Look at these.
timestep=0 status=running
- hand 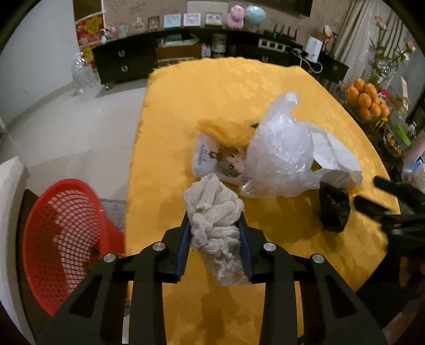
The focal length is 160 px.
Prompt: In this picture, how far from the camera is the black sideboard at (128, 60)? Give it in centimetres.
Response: 90.1 cm.

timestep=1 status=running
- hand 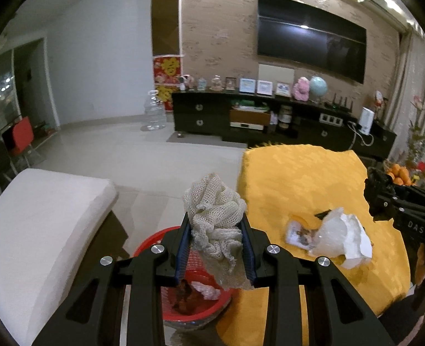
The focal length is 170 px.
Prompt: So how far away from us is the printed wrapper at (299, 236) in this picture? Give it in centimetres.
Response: 30.9 cm.

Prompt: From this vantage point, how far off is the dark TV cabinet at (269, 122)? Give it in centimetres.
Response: 141.0 cm.

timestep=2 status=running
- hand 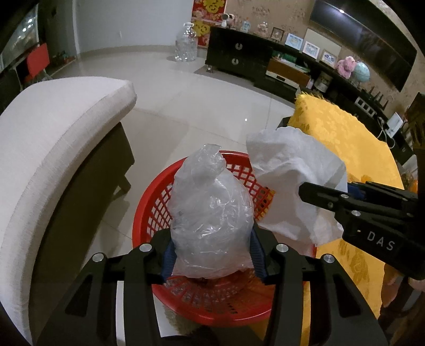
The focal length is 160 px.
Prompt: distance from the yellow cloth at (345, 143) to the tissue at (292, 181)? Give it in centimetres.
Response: 33.7 cm.

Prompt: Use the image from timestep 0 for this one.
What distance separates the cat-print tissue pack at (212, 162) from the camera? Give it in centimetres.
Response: 18.1 cm.

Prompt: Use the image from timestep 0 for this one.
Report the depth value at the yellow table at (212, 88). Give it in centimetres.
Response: 33.3 cm.

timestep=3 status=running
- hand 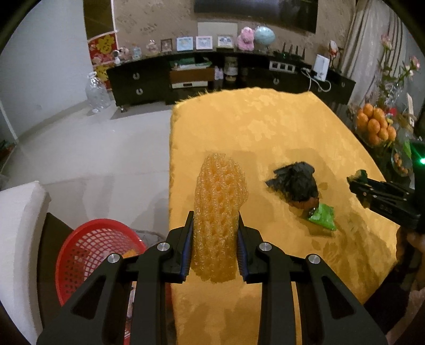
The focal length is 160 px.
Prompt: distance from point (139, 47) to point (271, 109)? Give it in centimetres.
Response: 122.9 cm.

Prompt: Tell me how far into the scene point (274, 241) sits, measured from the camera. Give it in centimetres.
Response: 21.3 cm.

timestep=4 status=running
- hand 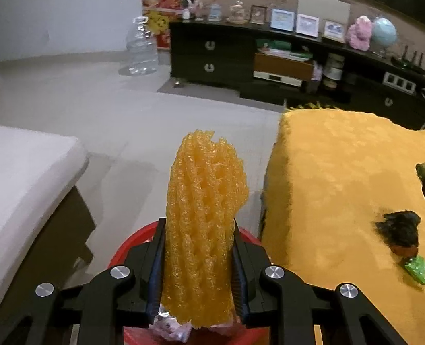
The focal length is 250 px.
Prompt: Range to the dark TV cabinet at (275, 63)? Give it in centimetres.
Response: 133.3 cm.

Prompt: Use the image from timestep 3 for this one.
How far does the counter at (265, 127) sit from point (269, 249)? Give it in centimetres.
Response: 36.5 cm.

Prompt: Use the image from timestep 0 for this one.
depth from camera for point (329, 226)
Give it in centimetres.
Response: 16.1 cm.

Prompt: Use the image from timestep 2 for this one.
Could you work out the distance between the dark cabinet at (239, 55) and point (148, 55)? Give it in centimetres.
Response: 113.9 cm.

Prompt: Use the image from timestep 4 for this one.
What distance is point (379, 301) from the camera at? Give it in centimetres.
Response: 26.3 cm.

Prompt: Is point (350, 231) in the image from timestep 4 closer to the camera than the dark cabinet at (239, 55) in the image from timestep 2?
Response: Yes.

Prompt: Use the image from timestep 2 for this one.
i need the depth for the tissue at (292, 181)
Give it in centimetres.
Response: 14.6 cm.

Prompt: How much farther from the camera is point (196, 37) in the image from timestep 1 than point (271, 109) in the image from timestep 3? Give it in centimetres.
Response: 90.1 cm.

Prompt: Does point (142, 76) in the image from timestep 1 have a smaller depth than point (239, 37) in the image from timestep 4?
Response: No.

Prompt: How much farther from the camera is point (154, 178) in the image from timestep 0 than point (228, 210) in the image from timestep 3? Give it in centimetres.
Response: 10.5 cm.

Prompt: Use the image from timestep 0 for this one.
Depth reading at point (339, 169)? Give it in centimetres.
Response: 14.9 cm.

